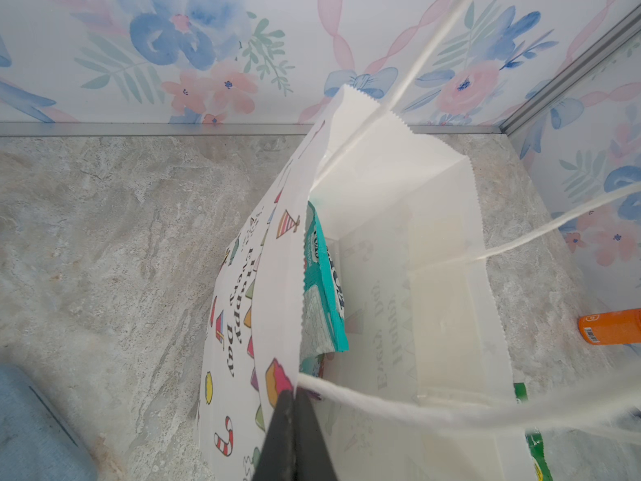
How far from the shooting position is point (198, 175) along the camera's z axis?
412mm

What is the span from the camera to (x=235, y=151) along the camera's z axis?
0.45m

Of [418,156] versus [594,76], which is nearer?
[418,156]

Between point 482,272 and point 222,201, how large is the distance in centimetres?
34.3

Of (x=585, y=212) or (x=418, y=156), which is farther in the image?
(x=585, y=212)

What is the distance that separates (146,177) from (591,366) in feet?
2.76

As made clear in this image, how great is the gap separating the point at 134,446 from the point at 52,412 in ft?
0.28

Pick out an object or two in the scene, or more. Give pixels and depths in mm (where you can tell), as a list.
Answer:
- blue case (13, 424): 223 mm
- orange-capped bottle (628, 324)
- teal snack (326, 285): 237 mm

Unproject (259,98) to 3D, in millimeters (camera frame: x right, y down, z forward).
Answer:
(-107, -229, 468)

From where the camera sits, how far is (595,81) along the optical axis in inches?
25.46

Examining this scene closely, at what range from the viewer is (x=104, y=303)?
1.016 ft

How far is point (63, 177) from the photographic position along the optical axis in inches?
13.54

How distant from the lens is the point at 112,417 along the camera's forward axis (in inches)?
10.84

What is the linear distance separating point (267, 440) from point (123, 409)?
1.057 feet

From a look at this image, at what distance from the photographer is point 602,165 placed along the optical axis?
653 millimetres

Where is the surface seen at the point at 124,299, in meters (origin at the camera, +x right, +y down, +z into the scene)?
(-0.243, 0.068, 0.319)

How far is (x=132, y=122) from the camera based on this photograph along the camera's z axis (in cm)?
42.5

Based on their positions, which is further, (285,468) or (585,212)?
(585,212)
